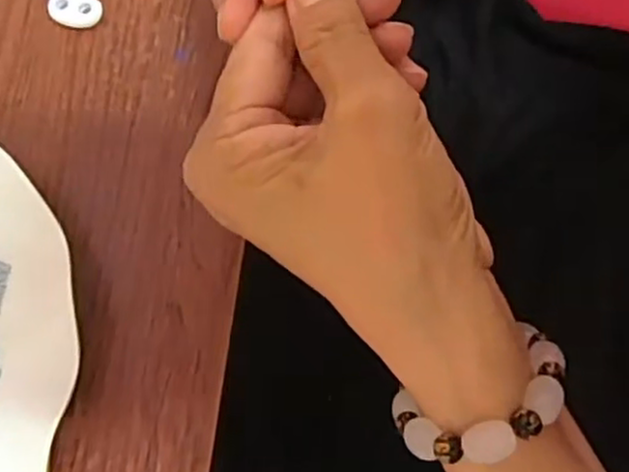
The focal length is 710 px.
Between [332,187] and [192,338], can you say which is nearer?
[332,187]

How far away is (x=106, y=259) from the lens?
283mm

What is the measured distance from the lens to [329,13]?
0.650 ft

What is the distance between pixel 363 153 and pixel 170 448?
0.155 m

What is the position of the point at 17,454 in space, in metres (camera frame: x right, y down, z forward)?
(-0.104, 0.075, 0.252)

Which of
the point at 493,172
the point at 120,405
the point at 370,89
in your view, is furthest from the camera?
the point at 493,172

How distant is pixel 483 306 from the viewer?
0.187m

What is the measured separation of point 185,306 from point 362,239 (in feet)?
0.398

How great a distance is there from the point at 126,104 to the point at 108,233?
56 mm

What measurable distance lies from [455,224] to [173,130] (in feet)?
0.510

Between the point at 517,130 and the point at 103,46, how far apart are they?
0.238 metres

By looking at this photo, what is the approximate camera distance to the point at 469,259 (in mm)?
182

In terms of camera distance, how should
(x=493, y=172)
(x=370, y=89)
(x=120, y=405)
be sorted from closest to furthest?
(x=370, y=89)
(x=120, y=405)
(x=493, y=172)

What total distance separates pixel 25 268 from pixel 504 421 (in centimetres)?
18.0

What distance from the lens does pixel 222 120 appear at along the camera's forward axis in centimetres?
19.8

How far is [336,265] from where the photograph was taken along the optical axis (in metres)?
0.188

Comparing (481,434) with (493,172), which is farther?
(493,172)

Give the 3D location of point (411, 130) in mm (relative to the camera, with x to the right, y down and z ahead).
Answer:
(24, -27, 176)

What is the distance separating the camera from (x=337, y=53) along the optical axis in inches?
7.26

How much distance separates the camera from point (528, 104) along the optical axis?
412mm

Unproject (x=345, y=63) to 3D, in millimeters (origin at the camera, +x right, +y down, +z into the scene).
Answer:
(8, -45, 181)

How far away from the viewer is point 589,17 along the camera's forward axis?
423 mm

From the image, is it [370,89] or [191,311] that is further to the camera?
[191,311]
